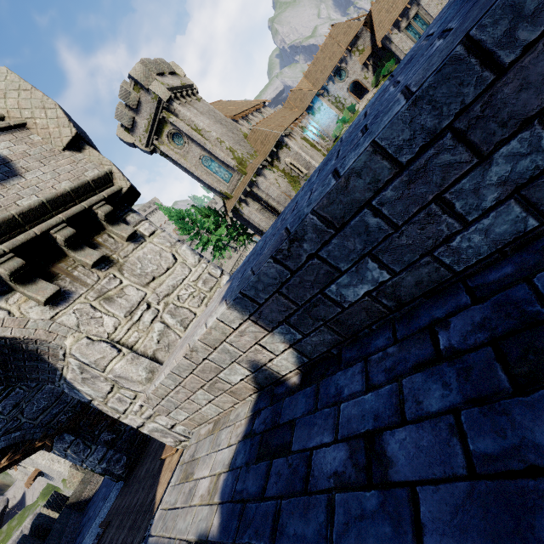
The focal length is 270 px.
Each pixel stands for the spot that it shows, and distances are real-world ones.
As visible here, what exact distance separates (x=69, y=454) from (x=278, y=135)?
29.2 m

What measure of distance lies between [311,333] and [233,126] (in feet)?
113

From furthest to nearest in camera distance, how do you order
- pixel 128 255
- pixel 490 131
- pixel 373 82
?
pixel 373 82 > pixel 128 255 > pixel 490 131

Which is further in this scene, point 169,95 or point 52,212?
point 169,95

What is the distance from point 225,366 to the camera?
2979mm

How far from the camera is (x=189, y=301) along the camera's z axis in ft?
19.4

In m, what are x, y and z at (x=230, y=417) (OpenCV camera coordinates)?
(-0.53, 1.89, 3.53)

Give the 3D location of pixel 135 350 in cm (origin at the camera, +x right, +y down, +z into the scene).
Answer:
(-237, 137, 473)

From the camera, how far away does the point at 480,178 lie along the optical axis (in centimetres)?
132

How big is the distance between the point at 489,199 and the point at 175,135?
3301cm

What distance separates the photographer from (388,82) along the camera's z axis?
1779mm

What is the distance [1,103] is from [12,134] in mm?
848

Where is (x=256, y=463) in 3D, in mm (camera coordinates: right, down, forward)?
(-138, 1679, 2383)

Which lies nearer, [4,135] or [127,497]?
[4,135]

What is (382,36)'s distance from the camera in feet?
108

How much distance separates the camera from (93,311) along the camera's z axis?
15.5ft

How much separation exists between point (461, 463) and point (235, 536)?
6.11 ft

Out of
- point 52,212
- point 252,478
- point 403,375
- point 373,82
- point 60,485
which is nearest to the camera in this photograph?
point 403,375

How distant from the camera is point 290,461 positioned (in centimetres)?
205

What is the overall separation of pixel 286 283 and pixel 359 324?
649 mm

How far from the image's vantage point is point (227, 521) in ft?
7.41

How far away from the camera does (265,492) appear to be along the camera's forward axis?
6.81 ft

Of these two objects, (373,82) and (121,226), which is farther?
(373,82)
